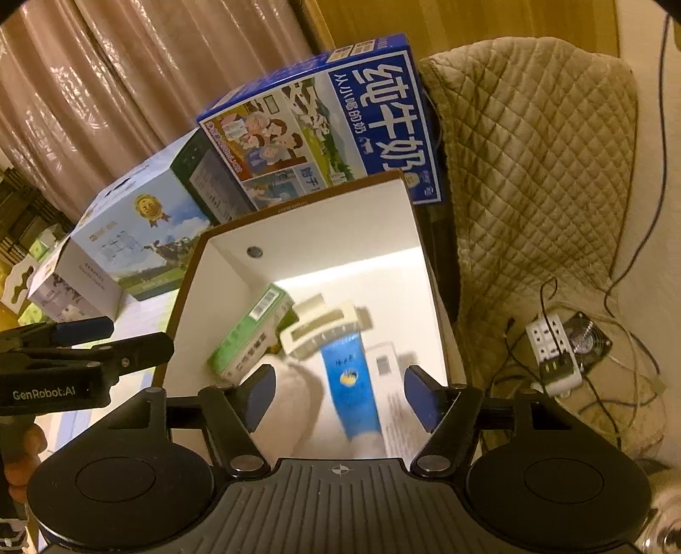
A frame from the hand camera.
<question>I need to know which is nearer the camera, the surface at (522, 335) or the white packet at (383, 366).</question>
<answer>Should be the white packet at (383, 366).</answer>
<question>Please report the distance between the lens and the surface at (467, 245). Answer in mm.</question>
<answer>Close to 501 mm.</answer>
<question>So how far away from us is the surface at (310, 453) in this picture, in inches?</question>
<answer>The camera is 11.0 in from the surface at (310, 453).</answer>
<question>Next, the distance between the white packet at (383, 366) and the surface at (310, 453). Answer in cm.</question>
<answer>About 11.2 cm, straight-line.</answer>
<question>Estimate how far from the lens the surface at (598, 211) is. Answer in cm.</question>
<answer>About 43.8 cm from the camera.</answer>
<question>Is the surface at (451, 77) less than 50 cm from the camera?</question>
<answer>Yes.</answer>
